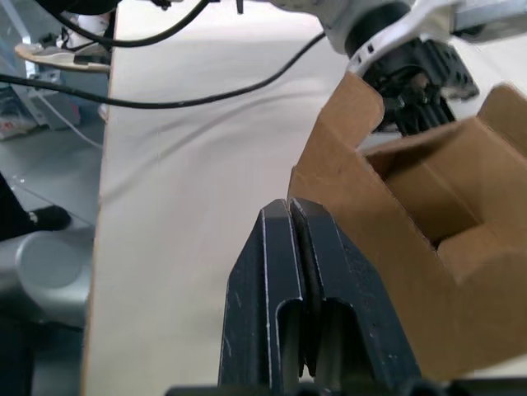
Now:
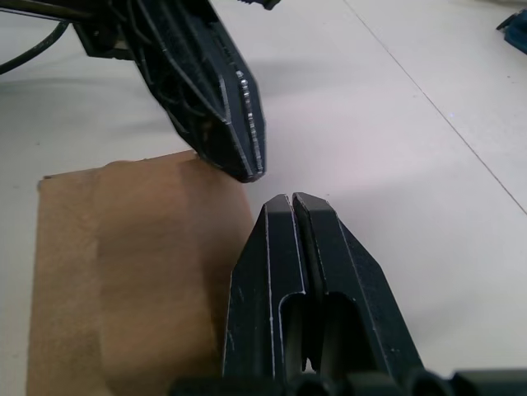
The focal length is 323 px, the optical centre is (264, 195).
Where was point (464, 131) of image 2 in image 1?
out of view
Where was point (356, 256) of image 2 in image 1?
on the gripper
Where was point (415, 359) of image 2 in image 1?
on the gripper
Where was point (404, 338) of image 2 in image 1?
on the gripper
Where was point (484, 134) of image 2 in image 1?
out of view
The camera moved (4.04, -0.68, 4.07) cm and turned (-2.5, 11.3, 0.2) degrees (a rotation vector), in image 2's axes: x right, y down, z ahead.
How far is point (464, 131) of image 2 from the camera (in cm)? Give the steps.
Same point in image 1: out of view, so can't triangulate
Estimated depth ≈ 26.4 cm
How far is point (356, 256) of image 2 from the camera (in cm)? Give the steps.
Same point in image 1: it moves with the camera, so can't triangulate
Estimated depth ≈ 6.7 cm
